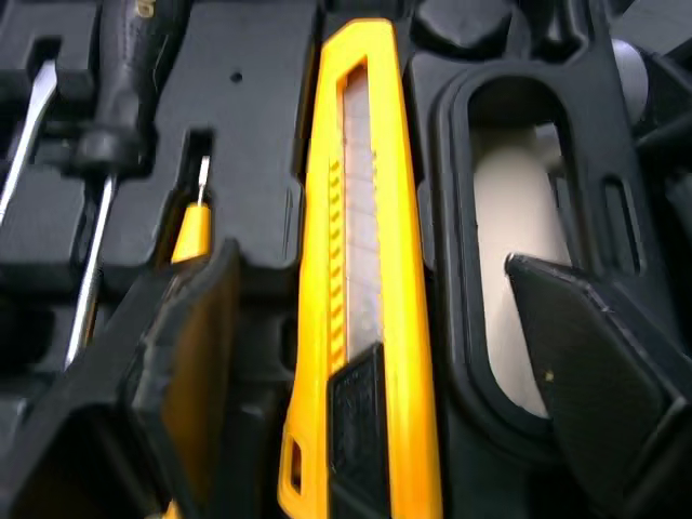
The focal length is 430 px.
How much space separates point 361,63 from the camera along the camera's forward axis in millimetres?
122

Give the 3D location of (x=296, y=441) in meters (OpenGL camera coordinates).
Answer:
(-0.011, -0.041, -0.094)

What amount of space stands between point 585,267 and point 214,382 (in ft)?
0.280

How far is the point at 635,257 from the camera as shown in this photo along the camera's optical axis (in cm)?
9.5

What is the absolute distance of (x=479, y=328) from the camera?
0.309 ft

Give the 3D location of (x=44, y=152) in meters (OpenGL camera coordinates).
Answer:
(-0.089, 0.031, -0.124)

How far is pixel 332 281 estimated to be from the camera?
0.104 meters

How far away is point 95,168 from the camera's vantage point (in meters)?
0.113

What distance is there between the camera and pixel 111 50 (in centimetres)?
12.1

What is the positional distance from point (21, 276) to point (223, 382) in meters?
0.066

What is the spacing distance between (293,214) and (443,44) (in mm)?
71

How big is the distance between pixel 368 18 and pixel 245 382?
0.122 metres

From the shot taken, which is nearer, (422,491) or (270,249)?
(422,491)

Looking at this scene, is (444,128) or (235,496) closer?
(235,496)

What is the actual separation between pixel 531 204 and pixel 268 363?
3.42 inches

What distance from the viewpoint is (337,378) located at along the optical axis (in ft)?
0.308

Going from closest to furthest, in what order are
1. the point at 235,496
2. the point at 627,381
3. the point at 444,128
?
the point at 627,381 < the point at 235,496 < the point at 444,128

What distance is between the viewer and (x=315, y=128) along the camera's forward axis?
12.1cm

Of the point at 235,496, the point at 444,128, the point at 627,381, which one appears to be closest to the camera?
the point at 627,381

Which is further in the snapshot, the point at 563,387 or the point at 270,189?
the point at 270,189

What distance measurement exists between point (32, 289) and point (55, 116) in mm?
55

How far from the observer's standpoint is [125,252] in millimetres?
108

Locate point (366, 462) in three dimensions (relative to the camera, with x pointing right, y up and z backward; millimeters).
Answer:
(4, -40, -83)
